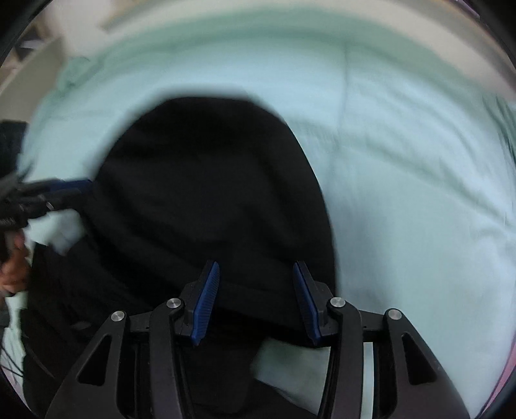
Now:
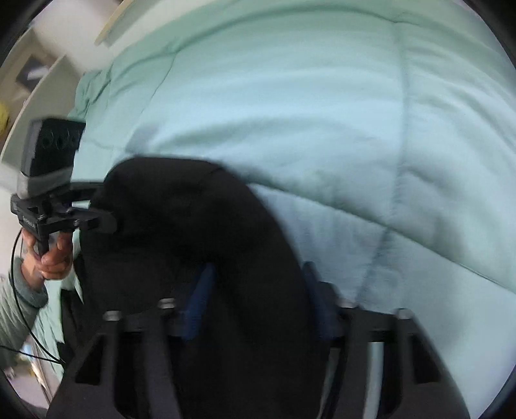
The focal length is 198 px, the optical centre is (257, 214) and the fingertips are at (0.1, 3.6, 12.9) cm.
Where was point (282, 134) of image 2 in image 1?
[268, 103]
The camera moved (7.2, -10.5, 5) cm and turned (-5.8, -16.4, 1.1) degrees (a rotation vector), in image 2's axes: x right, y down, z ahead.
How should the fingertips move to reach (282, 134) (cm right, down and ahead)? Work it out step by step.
Match in image 1: (268, 103)
Lens distortion: too large to triangulate
Depth ≈ 12.1 cm
Right of the camera ≈ 1.7 cm
Down from the camera ≈ -5.2 cm
Offset = (right, down, depth) − fingertips = (1.7, -5.2, 12.1) − (0.1, 3.6, 12.9) = (1.6, -8.8, -0.8) cm
Between the fingers? no
